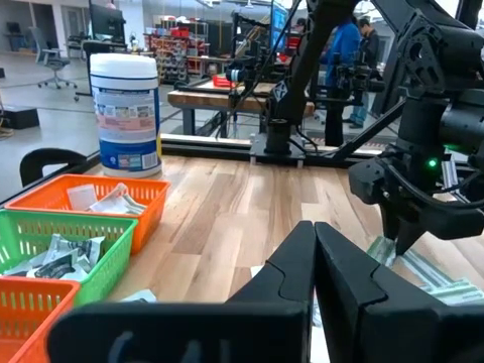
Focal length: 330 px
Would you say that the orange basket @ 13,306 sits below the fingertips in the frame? Yes.
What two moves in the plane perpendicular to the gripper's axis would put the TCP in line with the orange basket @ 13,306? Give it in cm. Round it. In the gripper frame, pointing the fingers straight at the orange basket @ 13,306 calls for a shift of 23 cm left and 13 cm down.
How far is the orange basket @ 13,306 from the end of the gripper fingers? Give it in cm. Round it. The orange basket @ 13,306 sits 29 cm from the gripper's fingertips.
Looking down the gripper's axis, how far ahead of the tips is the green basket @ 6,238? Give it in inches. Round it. For the fingertips to be even with the green basket @ 6,238, the arm must advance 9 in.
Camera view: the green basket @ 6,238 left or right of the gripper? In this image, the green basket @ 6,238 sits on the gripper's left.
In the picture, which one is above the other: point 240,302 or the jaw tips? In the picture, the jaw tips are above point 240,302.
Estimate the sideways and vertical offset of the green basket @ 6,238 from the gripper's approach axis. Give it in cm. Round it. To center the green basket @ 6,238 on the tool axis, the gripper moves 33 cm left and 12 cm down.
